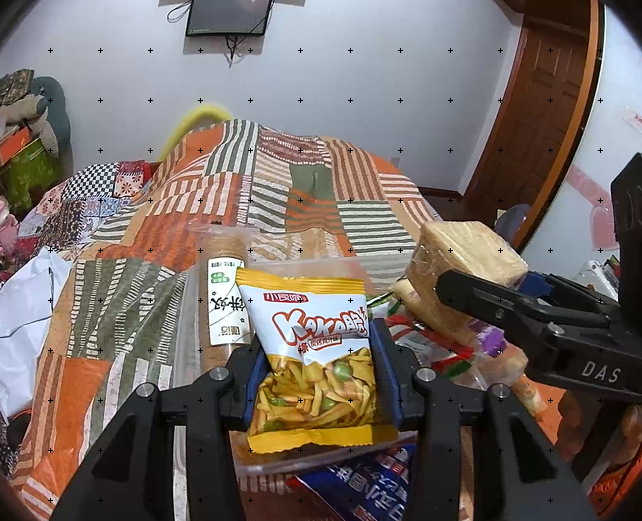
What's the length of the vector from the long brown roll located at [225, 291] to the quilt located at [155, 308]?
about 116 mm

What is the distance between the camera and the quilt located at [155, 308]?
about 209 mm

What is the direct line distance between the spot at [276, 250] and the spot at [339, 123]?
about 1368 mm

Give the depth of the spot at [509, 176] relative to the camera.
about 1560 mm

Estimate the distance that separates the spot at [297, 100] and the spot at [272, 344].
about 1488 mm

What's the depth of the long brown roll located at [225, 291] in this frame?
about 153 mm

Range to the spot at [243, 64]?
about 1004 mm

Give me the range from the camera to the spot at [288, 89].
about 1186 mm

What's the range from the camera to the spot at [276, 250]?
about 357 mm

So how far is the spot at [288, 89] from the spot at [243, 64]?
about 295 mm

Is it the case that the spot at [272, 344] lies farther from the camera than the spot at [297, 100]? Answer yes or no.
no

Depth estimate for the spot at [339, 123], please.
about 1431 mm

